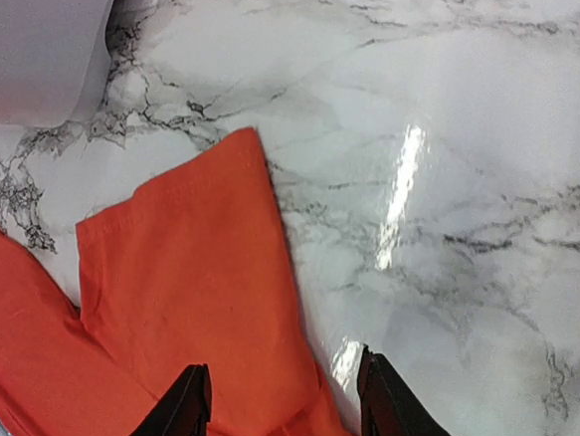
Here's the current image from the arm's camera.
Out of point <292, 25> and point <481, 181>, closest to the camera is point <481, 181>.
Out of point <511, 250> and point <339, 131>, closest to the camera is point <511, 250>.
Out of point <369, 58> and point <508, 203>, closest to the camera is point <508, 203>.
